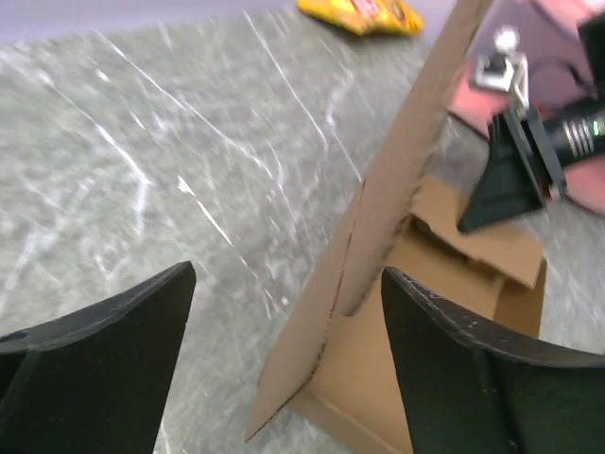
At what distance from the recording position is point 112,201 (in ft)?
1.18

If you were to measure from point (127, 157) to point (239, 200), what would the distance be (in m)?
0.13

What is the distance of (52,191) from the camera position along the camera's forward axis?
34.8cm

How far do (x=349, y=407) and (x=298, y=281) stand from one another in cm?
12.1

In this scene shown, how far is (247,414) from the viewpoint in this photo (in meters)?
0.29

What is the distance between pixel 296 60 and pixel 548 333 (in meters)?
0.51

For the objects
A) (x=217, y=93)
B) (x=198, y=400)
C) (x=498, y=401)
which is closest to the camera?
(x=498, y=401)

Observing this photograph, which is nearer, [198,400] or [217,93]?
[198,400]

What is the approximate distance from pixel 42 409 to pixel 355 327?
309 millimetres

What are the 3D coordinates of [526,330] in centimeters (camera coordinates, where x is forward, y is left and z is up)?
(34.7, -21.3, -9.6)

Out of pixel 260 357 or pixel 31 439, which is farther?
pixel 260 357

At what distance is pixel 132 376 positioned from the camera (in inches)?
3.79

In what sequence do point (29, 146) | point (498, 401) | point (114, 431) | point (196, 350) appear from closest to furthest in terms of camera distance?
point (498, 401)
point (114, 431)
point (196, 350)
point (29, 146)

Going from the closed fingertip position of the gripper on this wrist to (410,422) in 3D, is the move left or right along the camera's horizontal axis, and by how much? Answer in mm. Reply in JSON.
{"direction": "right", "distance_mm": 38}

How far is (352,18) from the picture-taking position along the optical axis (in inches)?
24.02

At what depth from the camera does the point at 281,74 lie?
54.9 cm

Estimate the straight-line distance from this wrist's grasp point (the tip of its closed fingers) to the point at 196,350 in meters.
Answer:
0.19

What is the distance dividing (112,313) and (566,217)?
2.054 feet

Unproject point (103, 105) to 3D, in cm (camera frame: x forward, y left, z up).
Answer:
(42.5, 22.9, 14.4)

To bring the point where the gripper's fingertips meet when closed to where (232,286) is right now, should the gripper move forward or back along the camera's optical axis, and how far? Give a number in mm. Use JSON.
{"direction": "forward", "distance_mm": 194}

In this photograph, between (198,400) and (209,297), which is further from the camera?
(209,297)

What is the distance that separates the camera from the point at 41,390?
0.06 metres

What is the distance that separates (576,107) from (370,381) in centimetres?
31.0

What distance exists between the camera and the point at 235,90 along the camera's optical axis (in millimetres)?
502

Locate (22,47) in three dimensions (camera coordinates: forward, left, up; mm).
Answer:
(442, 337, 219)

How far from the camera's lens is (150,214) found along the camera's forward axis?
0.36m

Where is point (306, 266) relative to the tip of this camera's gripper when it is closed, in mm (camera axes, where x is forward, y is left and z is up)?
(227, -11, -20)
